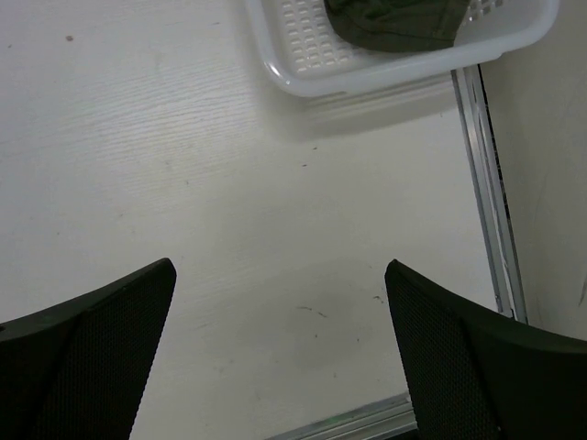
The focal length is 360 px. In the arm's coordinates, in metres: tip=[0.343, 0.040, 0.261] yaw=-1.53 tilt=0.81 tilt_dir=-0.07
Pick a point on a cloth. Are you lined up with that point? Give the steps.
Cloth: pixel (376, 25)
Going straight down, the gripper lands at: (263, 221)
Offset right in the image ≈ 0.110 m
Offset up in the image ≈ 0.196 m
Image right, in the arm's axes = (cos(yaw), sin(yaw)) = (cos(-1.53), sin(-1.53)) = (0.041, -0.999)
Image up, in the arm's axes = (-sin(yaw), cos(yaw)) = (0.999, 0.041)
Move = offset right × image right + offset up × image up = 0.110 × (0.041, -0.999) + 0.196 × (0.999, 0.041) = (0.200, -0.102) m
Target = tip + move = (0.343, 0.040) + (0.200, -0.102) = (0.543, -0.062) m
Distance to move = √(0.200² + (-0.102)²) = 0.225 m
Lined up (within 0.02 m)? 0.225 ≥ 0.02, so no
